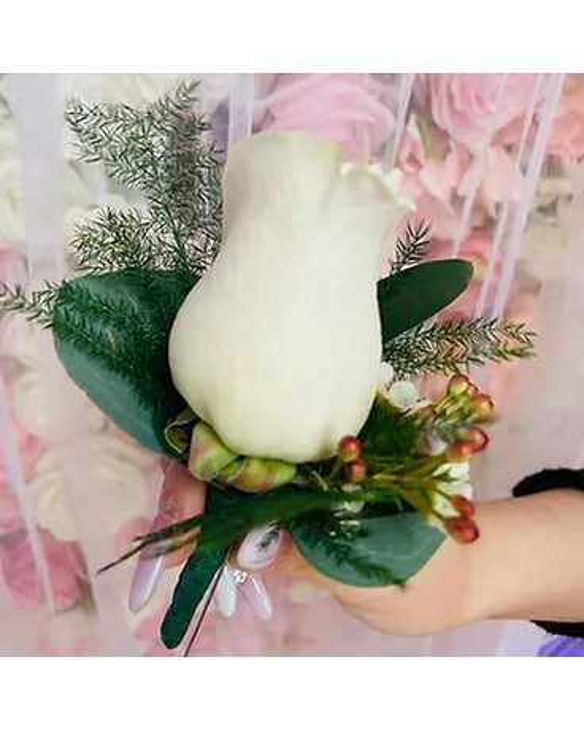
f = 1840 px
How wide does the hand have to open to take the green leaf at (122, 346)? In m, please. 0.022
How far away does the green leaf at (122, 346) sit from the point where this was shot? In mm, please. 370
